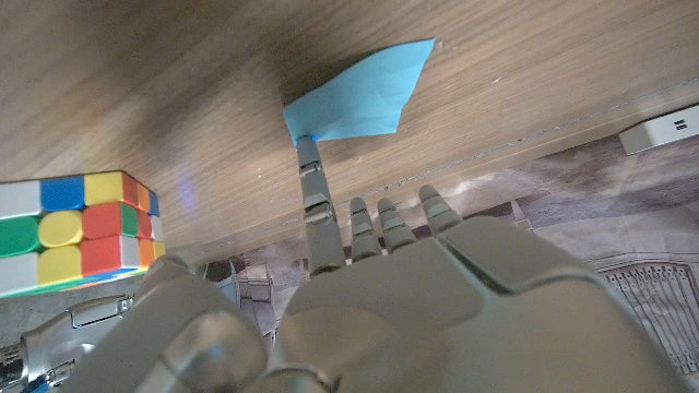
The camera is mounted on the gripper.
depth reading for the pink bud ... No pink bud in this image.
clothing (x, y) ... Can't see any clothing.
